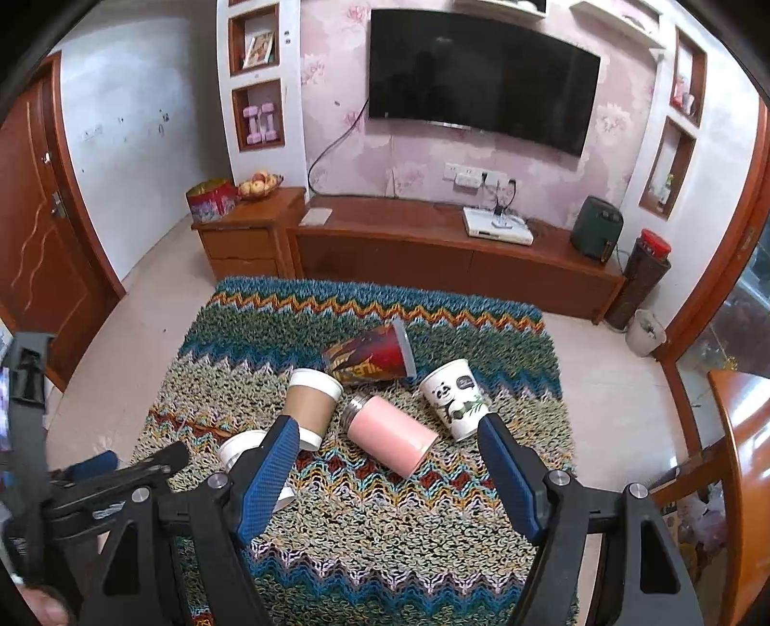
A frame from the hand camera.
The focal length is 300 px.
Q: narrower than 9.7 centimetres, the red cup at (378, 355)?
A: yes
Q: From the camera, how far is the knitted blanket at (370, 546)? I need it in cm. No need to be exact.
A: 27 centimetres from the camera.
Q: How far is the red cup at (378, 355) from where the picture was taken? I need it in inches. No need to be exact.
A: Roughly 15 inches from the viewpoint.
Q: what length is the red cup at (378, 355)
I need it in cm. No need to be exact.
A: Best guess, 11 centimetres.
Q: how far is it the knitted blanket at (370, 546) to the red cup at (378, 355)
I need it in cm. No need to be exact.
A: My estimate is 23 centimetres.
